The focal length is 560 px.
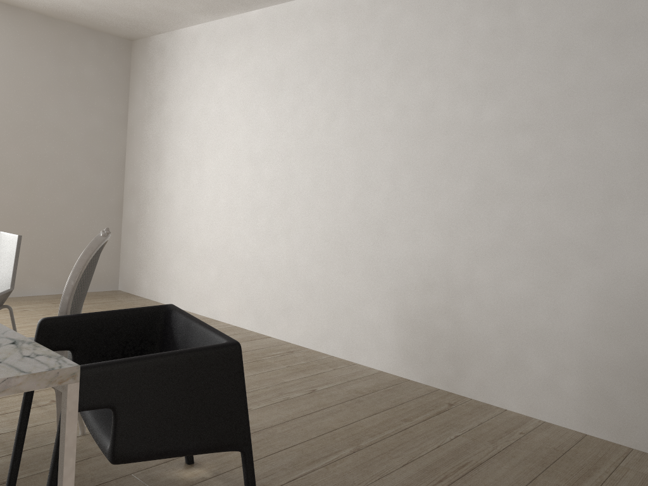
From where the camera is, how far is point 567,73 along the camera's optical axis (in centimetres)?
269

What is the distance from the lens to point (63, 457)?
1.23 meters

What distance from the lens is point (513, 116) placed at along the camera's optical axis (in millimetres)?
2871

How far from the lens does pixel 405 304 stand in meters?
3.29

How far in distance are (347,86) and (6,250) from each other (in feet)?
7.12

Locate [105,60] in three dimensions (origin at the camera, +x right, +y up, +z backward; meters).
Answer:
(-1.99, 1.67, -5.12)

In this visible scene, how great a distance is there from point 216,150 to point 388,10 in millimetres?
1771

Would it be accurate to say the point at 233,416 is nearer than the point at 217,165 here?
Yes

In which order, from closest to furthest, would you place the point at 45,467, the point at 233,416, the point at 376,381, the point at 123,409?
the point at 123,409 → the point at 233,416 → the point at 45,467 → the point at 376,381

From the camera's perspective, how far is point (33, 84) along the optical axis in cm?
469

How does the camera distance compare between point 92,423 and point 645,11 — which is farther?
point 645,11

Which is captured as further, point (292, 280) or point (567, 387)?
point (292, 280)

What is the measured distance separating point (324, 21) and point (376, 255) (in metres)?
1.60

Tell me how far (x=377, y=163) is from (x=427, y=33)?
789 mm

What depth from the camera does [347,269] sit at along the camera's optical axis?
11.7ft

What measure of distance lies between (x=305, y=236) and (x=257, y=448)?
183 cm

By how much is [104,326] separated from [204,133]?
9.81 ft

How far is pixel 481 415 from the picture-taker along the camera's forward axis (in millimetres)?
2776

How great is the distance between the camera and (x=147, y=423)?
138 cm

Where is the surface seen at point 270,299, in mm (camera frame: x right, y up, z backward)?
(-386, -409, -4051)

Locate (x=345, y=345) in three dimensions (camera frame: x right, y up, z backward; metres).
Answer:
(0.14, -0.66, -3.59)

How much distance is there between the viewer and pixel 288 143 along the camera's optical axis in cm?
393

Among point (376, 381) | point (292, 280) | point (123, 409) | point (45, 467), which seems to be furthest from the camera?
point (292, 280)
